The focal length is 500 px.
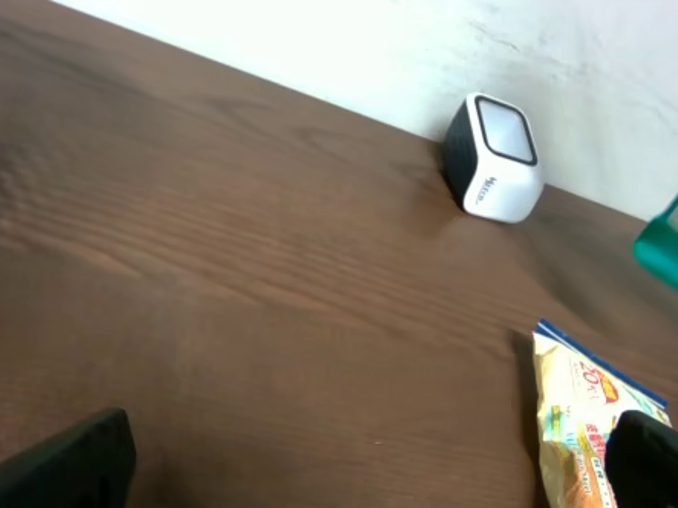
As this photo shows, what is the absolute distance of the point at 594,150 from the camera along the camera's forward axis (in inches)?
25.48

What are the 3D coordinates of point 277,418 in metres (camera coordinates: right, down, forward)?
(-0.032, 0.088, 0.265)

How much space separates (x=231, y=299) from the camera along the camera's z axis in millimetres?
315

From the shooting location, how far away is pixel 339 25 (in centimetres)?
54.6

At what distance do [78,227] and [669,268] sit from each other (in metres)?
0.388

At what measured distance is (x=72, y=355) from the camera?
0.823 ft

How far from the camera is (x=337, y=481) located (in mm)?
250

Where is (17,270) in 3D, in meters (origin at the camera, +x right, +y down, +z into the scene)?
(-0.173, 0.009, 0.277)

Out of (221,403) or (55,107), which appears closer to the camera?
(221,403)

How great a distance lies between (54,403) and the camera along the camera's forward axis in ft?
0.759

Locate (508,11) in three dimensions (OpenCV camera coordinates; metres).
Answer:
(0.187, -0.266, 0.538)

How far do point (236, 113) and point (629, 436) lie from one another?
1.534 ft

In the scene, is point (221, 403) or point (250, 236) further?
point (250, 236)

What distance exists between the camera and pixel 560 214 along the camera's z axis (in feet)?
2.018

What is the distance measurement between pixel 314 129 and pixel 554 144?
12.91 inches

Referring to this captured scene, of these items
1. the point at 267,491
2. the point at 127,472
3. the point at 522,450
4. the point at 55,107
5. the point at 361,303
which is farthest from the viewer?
the point at 55,107

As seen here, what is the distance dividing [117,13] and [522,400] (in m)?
0.542

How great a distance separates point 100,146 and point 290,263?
16.8 centimetres

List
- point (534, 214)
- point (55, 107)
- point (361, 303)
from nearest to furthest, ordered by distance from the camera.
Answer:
point (361, 303) → point (55, 107) → point (534, 214)

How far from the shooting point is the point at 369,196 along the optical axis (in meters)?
0.471

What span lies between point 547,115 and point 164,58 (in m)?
0.452

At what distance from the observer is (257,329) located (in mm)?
304

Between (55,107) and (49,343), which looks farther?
(55,107)
